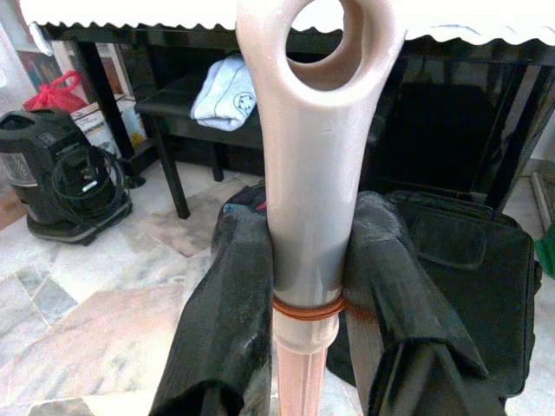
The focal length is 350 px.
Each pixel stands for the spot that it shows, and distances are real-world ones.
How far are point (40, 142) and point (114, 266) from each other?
42.7cm

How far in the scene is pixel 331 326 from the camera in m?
0.110

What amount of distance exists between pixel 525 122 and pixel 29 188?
1411mm

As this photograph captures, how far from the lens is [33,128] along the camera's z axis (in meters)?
1.050

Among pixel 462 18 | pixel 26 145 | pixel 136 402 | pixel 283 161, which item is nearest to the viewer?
pixel 283 161

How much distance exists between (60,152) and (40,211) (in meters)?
0.232

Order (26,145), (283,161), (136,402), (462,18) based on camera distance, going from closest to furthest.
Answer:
(283,161)
(462,18)
(136,402)
(26,145)

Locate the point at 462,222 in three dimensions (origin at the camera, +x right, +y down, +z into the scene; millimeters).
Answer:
(454, 39, 885)

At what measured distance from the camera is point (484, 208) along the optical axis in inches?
35.90

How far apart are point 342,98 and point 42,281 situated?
1.304 m

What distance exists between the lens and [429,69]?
917 millimetres

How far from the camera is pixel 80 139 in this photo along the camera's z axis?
3.645ft

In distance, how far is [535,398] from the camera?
30.57 inches

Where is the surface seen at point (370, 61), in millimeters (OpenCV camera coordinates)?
(16, -26, 64)

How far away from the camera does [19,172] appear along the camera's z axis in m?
1.079

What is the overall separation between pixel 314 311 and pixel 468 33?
2.429 ft

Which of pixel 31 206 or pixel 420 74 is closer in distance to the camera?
pixel 420 74

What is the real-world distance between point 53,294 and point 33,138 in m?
0.464

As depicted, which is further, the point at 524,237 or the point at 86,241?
the point at 86,241

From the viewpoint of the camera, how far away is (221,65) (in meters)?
0.927

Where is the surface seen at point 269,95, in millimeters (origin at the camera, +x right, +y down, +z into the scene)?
(-2, -21, 66)

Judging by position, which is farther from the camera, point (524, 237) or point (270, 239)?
point (524, 237)

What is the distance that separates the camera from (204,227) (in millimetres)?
1249
